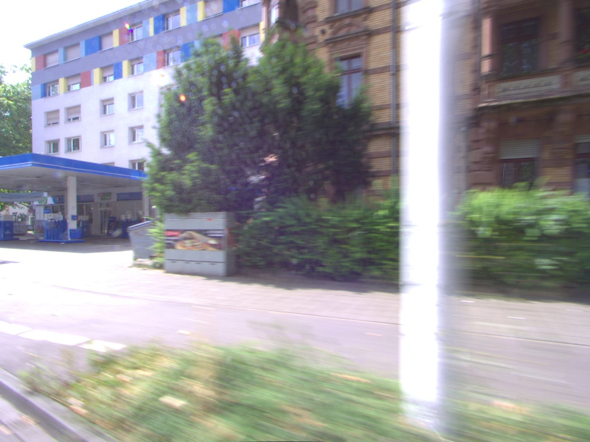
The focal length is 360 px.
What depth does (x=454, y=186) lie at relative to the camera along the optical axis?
2047mm

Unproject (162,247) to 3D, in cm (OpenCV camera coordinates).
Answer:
(-390, 75, 1045)

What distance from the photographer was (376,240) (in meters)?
7.69

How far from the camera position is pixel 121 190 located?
31.8m

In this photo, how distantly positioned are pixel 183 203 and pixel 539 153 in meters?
10.9

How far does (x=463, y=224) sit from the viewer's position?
207 centimetres

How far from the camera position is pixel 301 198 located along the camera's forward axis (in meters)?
8.97

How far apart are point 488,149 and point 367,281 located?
687cm

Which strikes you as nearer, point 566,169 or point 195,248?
point 195,248

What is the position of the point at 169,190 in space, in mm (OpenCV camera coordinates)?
(-3374, -778, 9598)

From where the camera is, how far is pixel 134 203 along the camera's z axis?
31421 mm

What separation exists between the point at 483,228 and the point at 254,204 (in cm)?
488

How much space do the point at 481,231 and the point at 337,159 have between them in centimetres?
368

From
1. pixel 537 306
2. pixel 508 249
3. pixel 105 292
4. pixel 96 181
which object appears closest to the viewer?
pixel 537 306

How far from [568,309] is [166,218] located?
8.77 meters

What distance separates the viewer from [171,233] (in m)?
9.64

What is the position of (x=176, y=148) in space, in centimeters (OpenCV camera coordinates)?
(-332, -194, 1004)

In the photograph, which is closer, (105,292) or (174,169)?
(105,292)

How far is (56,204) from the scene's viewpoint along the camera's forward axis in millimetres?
35934

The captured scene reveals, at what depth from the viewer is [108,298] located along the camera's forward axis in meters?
6.94

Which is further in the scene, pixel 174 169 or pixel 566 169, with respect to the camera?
pixel 566 169

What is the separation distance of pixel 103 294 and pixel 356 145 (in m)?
6.66

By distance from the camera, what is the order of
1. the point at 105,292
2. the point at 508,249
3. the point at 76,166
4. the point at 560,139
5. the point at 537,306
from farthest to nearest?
the point at 76,166
the point at 560,139
the point at 105,292
the point at 508,249
the point at 537,306
